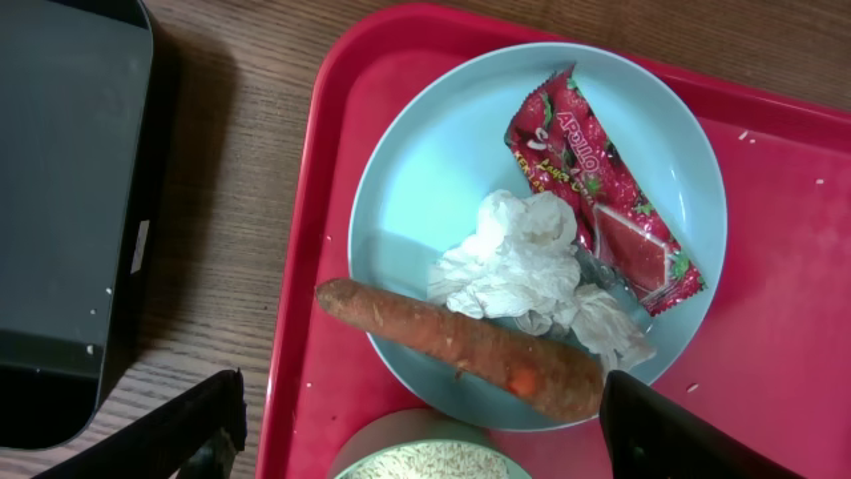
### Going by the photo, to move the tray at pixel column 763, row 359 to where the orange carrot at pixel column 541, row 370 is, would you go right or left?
left

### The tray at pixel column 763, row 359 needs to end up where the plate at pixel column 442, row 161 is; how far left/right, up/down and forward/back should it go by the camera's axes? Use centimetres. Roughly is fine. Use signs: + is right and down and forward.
(-19, -11, -4)

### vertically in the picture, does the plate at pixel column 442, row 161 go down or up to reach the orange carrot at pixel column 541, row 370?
down

